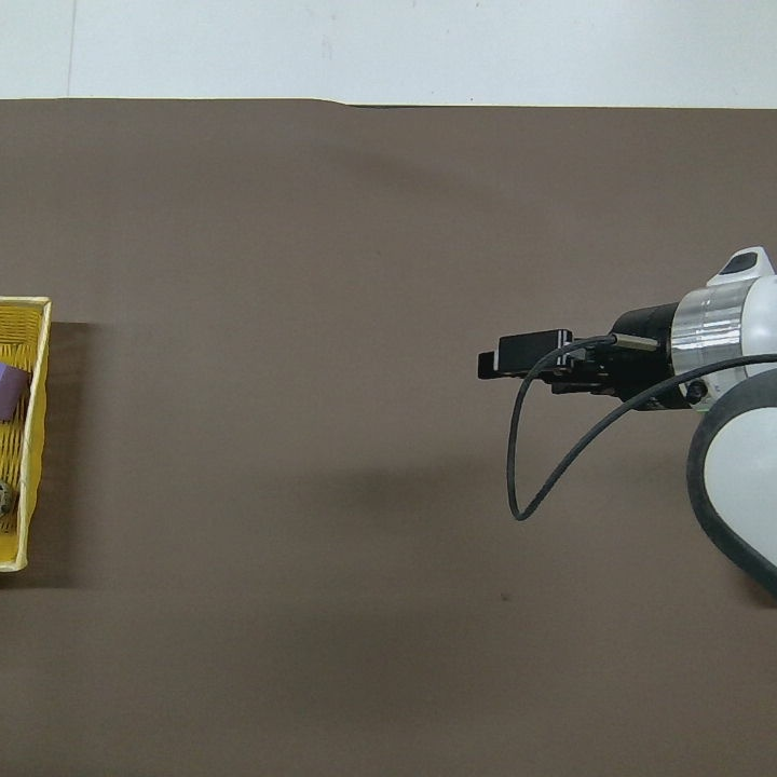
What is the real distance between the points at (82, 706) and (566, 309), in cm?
72.0
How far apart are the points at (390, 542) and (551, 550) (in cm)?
18.8
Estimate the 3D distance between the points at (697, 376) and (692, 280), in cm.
47.6
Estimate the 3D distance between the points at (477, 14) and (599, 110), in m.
0.20
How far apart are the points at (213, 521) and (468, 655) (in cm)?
33.1
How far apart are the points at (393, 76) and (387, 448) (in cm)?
47.3
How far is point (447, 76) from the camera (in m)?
0.94
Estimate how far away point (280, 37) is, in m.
0.94
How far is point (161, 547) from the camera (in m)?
0.85
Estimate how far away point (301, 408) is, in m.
0.88
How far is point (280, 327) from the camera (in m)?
0.89
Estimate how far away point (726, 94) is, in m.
0.94
